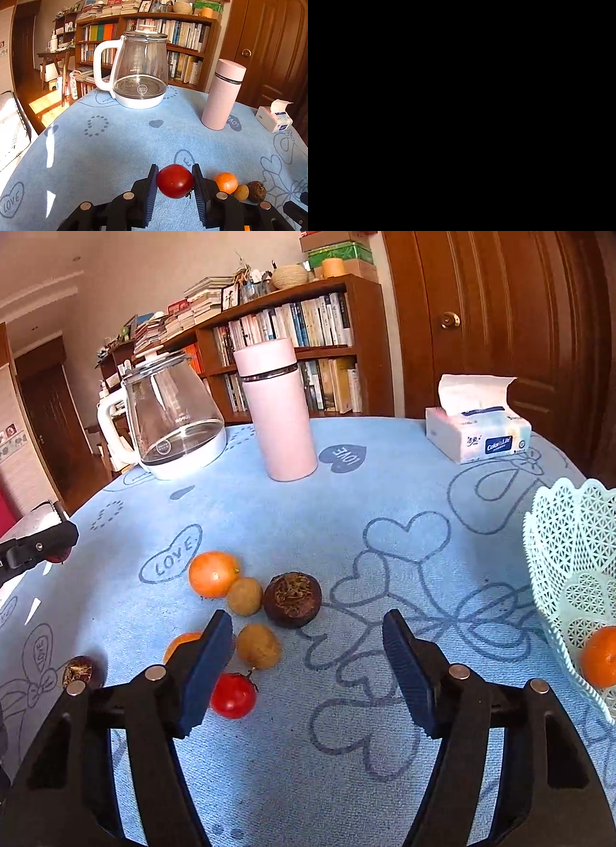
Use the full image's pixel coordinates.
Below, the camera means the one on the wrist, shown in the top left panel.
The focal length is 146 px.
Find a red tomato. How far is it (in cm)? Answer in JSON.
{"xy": [175, 181], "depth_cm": 10.4}
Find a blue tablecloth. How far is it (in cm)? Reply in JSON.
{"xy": [105, 145], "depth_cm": 24.0}
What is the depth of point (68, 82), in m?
1.618
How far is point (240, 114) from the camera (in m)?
0.437
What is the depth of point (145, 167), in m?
0.228
